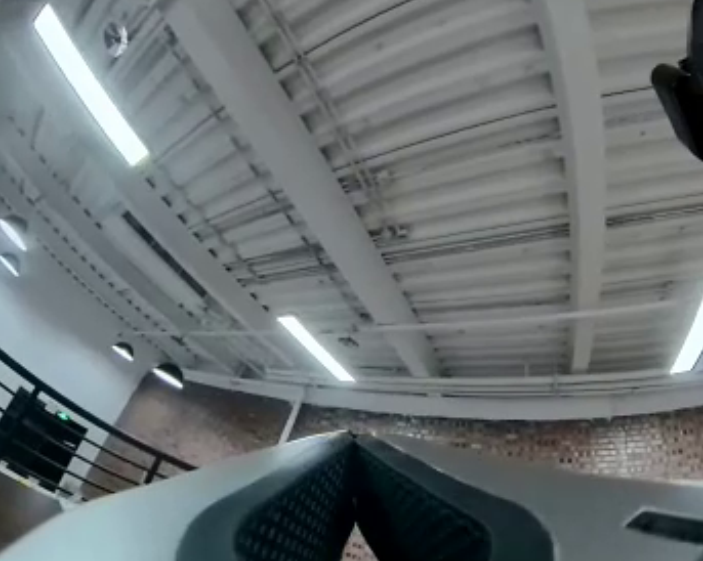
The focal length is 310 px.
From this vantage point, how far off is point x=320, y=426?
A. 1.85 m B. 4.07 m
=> B
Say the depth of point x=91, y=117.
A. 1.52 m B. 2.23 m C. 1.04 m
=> B
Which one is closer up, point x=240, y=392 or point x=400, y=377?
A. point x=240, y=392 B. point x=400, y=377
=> B
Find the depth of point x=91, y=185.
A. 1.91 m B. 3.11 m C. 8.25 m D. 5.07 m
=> B
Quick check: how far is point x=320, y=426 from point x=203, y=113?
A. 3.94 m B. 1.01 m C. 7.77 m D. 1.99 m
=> A
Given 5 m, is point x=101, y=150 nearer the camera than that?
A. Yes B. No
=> A
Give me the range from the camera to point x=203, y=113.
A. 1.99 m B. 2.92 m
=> A
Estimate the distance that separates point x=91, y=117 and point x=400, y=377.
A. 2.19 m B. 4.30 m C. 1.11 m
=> B
